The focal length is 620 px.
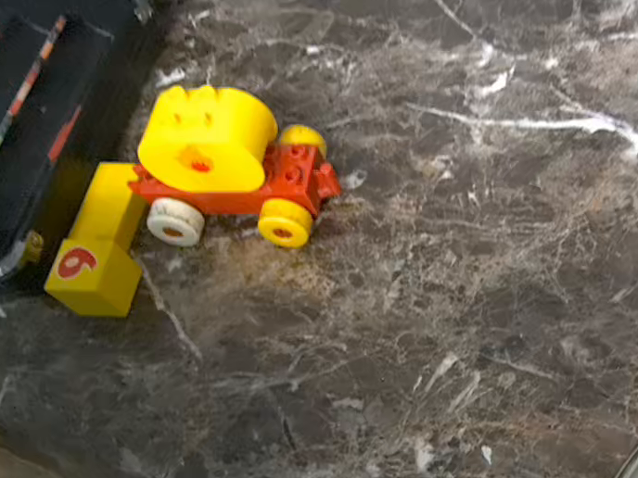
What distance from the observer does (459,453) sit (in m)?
0.281

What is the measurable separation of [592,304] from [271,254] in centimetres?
18.1

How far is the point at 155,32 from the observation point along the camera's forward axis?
0.491 metres

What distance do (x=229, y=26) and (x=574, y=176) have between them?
26.7 centimetres

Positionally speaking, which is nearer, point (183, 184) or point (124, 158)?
point (183, 184)

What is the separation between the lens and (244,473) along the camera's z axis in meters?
0.313

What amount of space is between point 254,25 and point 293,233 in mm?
182

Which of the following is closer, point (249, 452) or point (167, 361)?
point (249, 452)

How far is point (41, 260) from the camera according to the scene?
0.395 m

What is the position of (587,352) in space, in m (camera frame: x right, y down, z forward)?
(0.132, 0.052, 0.283)

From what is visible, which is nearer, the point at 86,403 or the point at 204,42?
the point at 86,403

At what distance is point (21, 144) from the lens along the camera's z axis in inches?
17.62

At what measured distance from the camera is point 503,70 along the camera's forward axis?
0.394 m

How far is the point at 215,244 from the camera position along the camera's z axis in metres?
0.393

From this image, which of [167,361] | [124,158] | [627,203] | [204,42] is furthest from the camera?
[204,42]

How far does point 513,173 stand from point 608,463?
16.5cm

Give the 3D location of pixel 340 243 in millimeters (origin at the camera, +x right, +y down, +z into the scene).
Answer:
(16, 4, 365)

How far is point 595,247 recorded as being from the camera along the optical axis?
1.020 feet

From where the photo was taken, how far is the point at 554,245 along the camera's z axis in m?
0.320

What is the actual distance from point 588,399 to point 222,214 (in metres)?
0.235

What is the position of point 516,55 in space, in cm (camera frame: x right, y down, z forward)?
(12.8, -11.0, 39.8)

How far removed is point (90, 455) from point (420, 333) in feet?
0.569

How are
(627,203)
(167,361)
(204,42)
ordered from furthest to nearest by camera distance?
1. (204,42)
2. (167,361)
3. (627,203)
